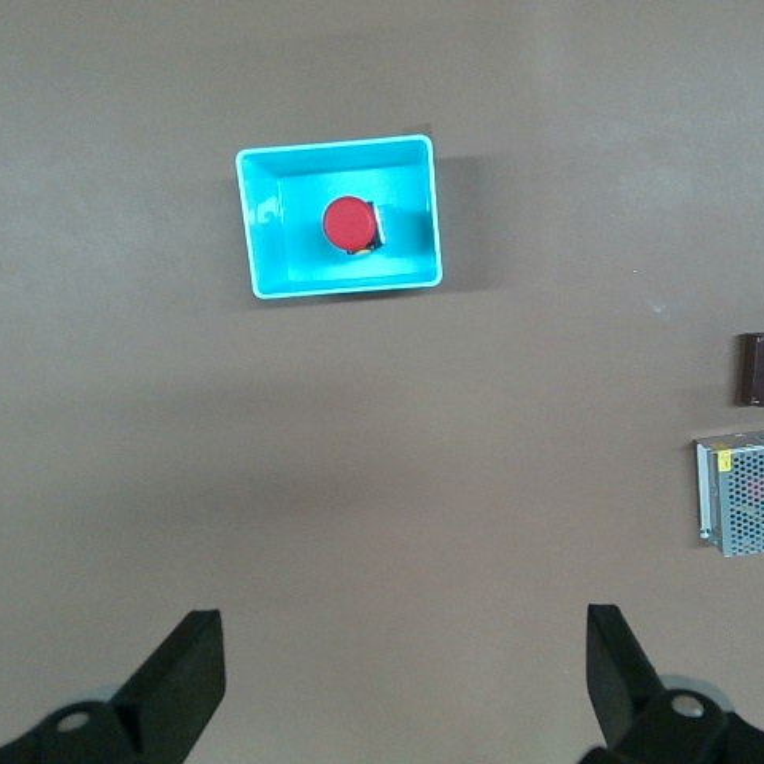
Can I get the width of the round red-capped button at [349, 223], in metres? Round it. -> 0.04
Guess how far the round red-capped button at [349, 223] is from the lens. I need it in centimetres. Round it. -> 45
